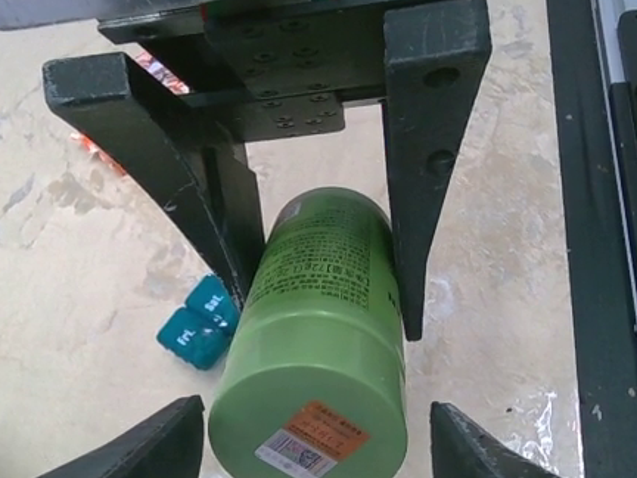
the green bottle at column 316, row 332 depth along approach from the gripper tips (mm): 10
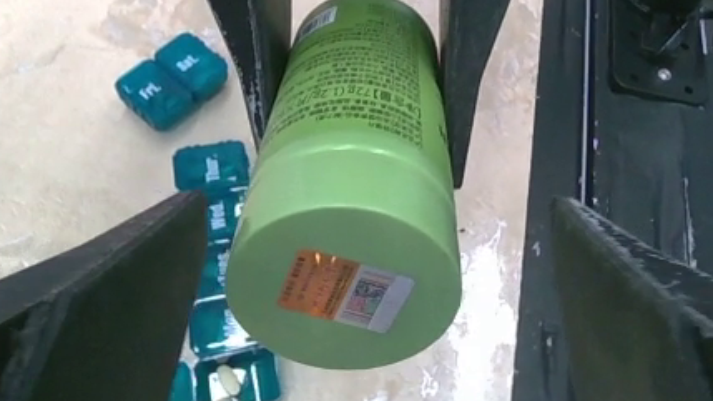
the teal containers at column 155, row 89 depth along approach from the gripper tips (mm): 179
